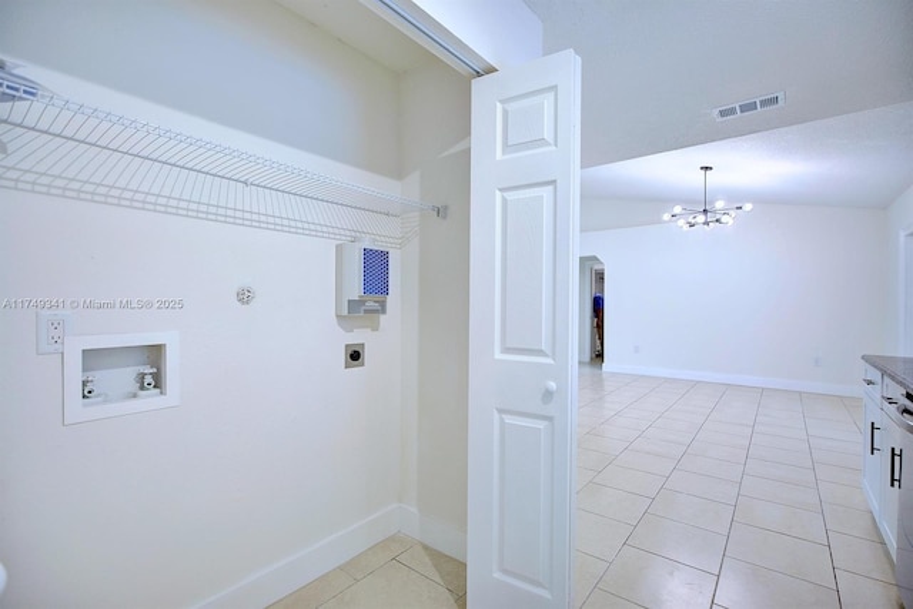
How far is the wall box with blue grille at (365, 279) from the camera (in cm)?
212.9
